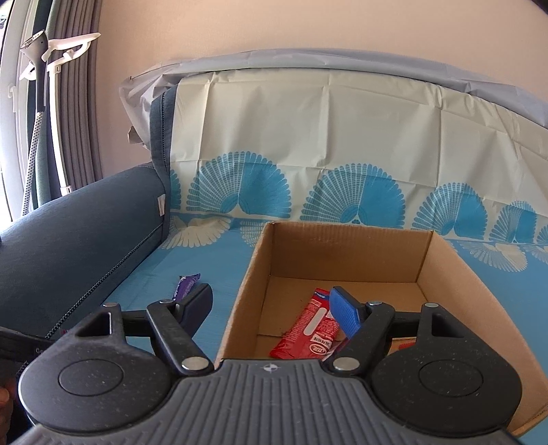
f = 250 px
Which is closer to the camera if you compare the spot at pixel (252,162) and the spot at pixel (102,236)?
spot at pixel (102,236)
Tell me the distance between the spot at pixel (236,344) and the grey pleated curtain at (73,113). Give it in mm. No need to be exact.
993
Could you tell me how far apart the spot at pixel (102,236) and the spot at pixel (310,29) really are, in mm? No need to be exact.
794
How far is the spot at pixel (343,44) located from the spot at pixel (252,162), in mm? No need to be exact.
486
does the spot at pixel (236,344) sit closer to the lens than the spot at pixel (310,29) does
Yep
